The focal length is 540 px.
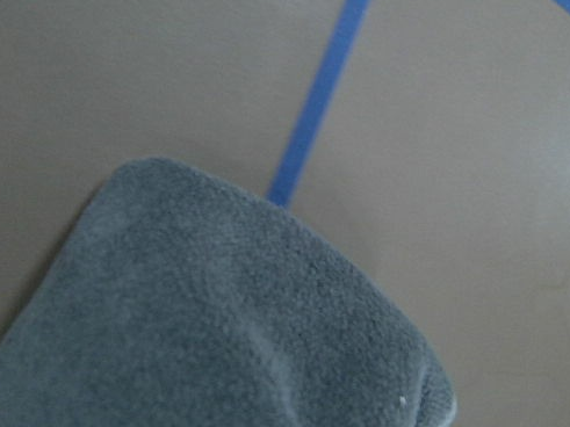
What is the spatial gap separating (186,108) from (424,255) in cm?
12.4

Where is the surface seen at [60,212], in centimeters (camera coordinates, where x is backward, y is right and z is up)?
(-17.8, -7.4, 0.0)

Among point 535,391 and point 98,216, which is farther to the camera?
point 535,391

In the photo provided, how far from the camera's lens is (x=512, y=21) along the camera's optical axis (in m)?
0.25

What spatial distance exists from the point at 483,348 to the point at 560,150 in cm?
10.8

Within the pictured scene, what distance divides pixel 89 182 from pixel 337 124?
0.319 ft

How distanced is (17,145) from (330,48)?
11.9cm

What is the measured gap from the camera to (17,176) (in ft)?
0.57

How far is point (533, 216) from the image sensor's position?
0.27 metres

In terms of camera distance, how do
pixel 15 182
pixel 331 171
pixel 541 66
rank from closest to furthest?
pixel 15 182 → pixel 331 171 → pixel 541 66

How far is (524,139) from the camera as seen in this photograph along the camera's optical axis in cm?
26.0

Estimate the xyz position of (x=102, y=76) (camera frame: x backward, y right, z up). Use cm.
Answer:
(-18.0, -6.0, 4.6)

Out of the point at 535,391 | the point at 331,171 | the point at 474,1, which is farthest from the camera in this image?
the point at 535,391

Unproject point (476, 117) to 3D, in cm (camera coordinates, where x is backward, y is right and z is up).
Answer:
(-24.7, 8.9, 4.4)

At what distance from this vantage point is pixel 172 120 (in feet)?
0.62

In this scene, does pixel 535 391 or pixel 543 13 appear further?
pixel 535 391

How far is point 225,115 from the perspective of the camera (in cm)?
19.8

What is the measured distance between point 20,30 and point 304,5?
10.0cm

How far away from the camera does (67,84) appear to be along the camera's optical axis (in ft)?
0.58

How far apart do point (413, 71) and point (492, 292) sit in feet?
0.38

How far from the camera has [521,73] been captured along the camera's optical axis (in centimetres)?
25.5

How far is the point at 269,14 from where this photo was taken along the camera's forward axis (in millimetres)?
202

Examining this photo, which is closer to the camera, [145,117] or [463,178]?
[145,117]
